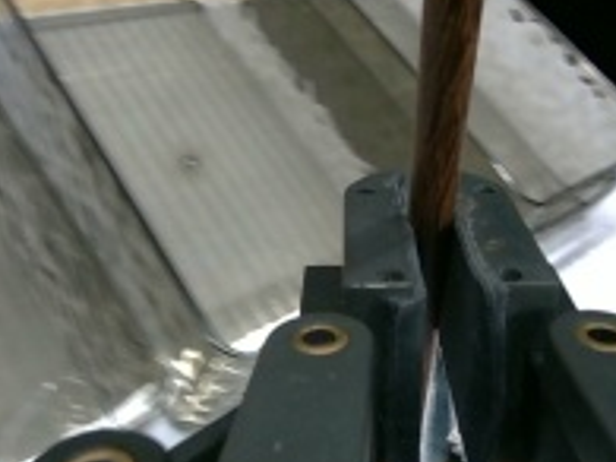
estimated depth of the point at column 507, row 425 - 7.7 centimetres.
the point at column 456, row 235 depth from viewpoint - 9.1 centimetres.
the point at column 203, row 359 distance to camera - 24.9 centimetres.
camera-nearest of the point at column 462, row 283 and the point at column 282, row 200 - The point at column 462, row 283.
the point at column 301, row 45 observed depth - 40.3 centimetres.
